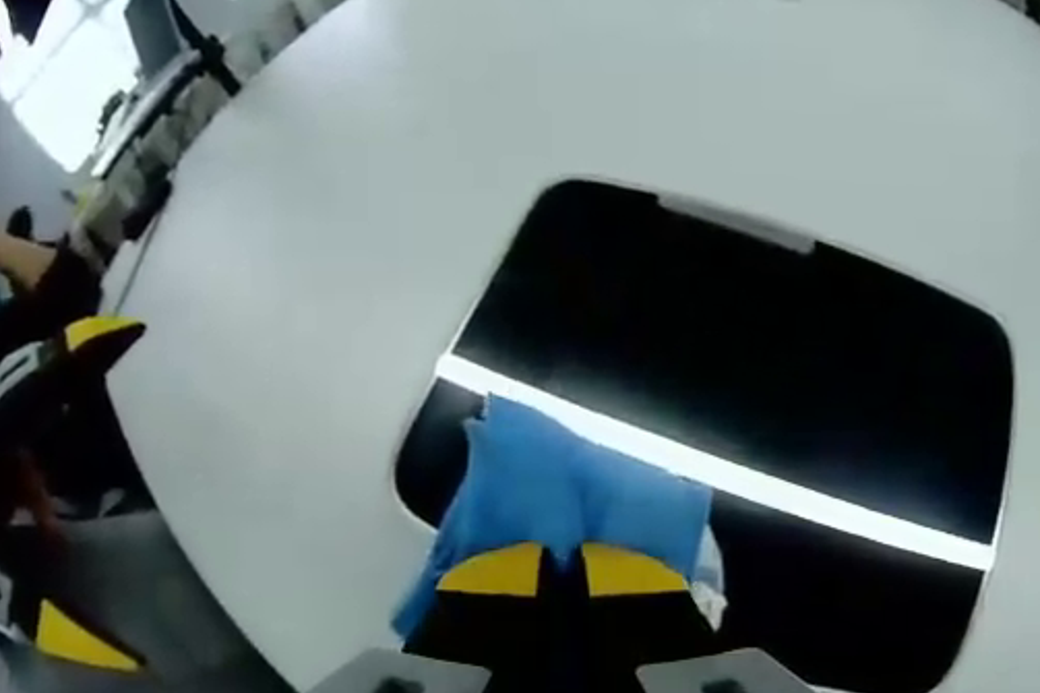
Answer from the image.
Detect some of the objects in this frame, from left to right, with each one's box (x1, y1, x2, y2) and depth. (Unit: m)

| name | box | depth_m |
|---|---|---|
| white office chair | [223, 31, 265, 85] | 2.806 |
| white office chair | [254, 0, 302, 64] | 2.898 |

